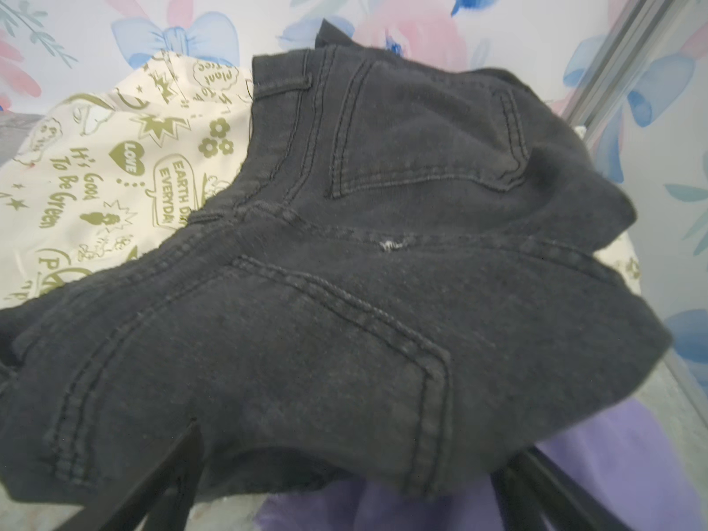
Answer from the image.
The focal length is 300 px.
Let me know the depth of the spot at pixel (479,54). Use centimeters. Around 36.3 cm.
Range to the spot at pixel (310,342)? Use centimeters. 10.6 cm, roughly.
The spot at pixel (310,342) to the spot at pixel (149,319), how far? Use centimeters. Close to 7.0 cm.
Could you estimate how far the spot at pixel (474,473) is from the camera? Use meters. The camera is 0.085 m from the spot at pixel (474,473).
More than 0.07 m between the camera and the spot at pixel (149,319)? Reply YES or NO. YES
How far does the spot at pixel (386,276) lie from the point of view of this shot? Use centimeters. The camera is 12.0 cm from the spot at pixel (386,276).
